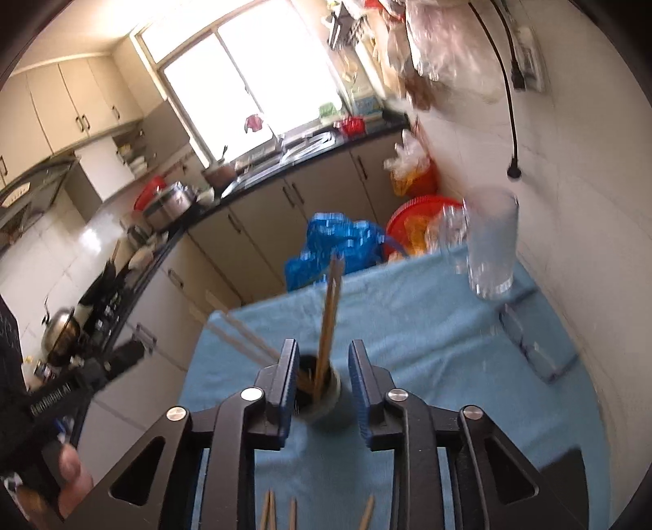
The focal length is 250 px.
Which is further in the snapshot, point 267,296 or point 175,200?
point 267,296

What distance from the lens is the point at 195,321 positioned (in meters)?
1.295

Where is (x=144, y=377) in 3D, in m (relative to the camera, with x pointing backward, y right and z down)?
(-0.842, -0.786, 0.424)

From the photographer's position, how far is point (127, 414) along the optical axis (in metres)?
0.682

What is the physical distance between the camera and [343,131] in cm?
115.9

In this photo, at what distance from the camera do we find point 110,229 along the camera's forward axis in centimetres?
129.0

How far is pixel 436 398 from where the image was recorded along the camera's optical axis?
0.269 metres

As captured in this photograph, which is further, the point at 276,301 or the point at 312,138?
the point at 312,138

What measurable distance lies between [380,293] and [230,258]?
1349 mm

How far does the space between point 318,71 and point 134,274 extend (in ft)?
5.845

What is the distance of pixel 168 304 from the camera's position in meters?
1.139

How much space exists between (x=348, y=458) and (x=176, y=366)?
1122 mm

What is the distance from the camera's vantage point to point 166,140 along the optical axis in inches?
56.60

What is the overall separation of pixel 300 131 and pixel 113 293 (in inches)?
62.87

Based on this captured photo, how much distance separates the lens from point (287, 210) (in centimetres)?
135.3

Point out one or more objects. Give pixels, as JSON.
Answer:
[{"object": "glass mug", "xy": [490, 244]}]

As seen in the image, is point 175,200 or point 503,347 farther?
point 175,200

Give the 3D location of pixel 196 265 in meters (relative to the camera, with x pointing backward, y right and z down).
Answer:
(-1.433, -0.788, -0.105)
